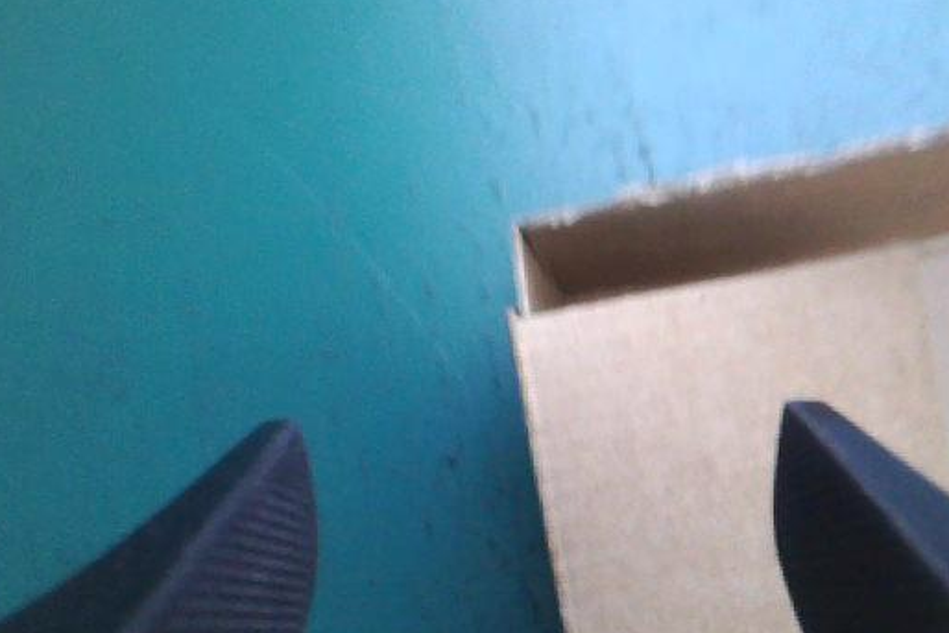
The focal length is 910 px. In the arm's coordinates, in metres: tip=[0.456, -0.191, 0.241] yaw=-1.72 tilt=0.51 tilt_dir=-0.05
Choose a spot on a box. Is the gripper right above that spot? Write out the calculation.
Box: pixel (935, 248)
Spot straight below the gripper: (555, 448)
Offset right in the picture ~ 0.111 m
Offset up in the picture ~ 0.048 m
Picture right, in the arm's axes = (cos(yaw), sin(yaw)) = (cos(-1.72), sin(-1.72)) = (-0.149, -0.989)
Picture up, in the arm's axes = (-sin(yaw), cos(yaw)) = (0.989, -0.149)
Move = offset right * picture right + offset up * picture up = 0.111 * (-0.149, -0.989) + 0.048 * (0.989, -0.149) = (0.031, -0.117) m
Goal = tip + move = (0.456, -0.191) + (0.031, -0.117) = (0.487, -0.308) m
Length of the move = sqrt(0.031**2 + (-0.117)**2) = 0.121 m
Lined up (within 0.02 m)? 0.121 >= 0.02, so no
